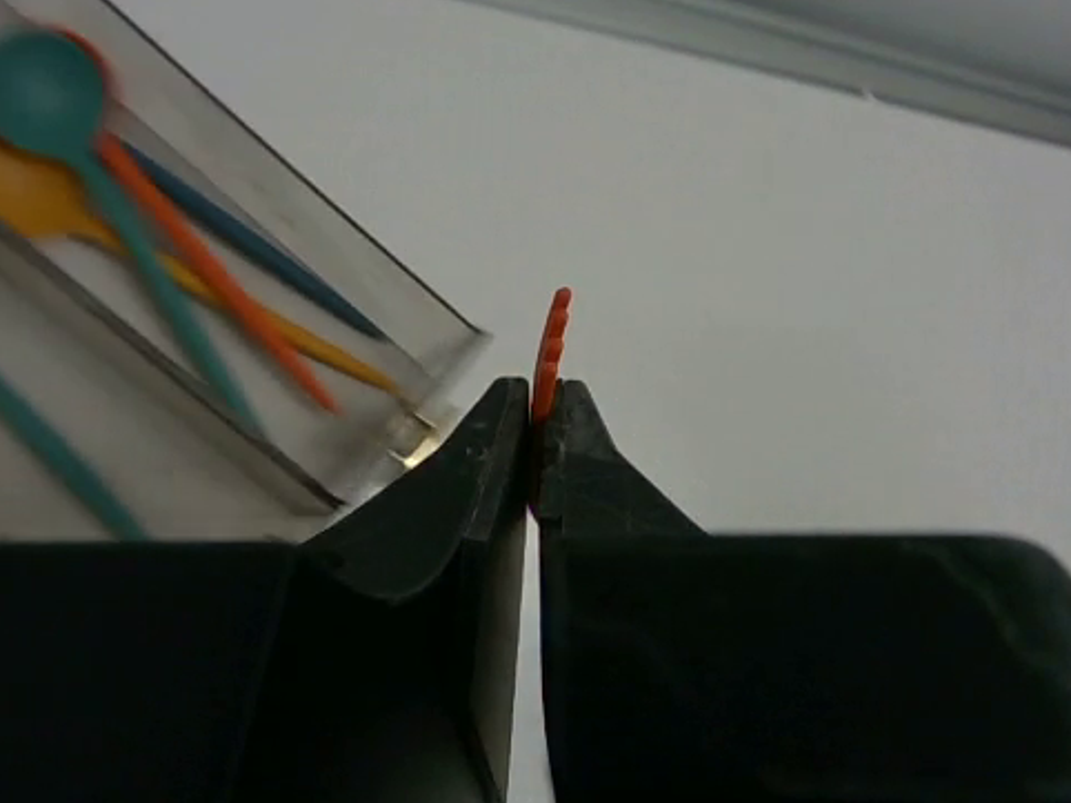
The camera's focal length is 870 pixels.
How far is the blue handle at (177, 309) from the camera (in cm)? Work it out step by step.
Real size ≈ 11.2 cm
Edges: (87, 162), (251, 429)
Size in the image = √((251 − 87)² + (429 − 162)²) = 313 px
Depth = focal length × real size ÷ size in the image = 870 × 11.2 ÷ 313 = 31.1 cm
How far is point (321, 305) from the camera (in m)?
0.35
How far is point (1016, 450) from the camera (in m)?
0.53
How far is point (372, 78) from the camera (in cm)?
39.0
